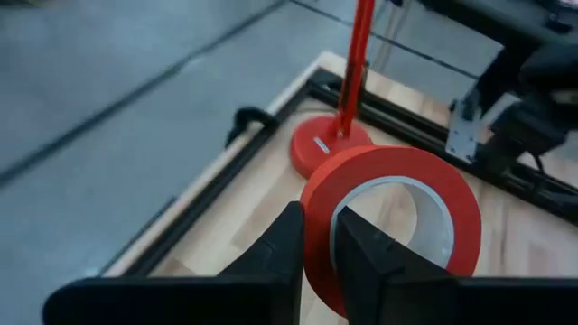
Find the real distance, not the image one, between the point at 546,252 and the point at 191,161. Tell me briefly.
My estimate is 150.0 centimeters.
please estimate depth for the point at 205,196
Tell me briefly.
Roughly 41.2 centimeters from the viewpoint.
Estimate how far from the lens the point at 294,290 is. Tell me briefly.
It's roughly 6.8 centimeters from the lens.
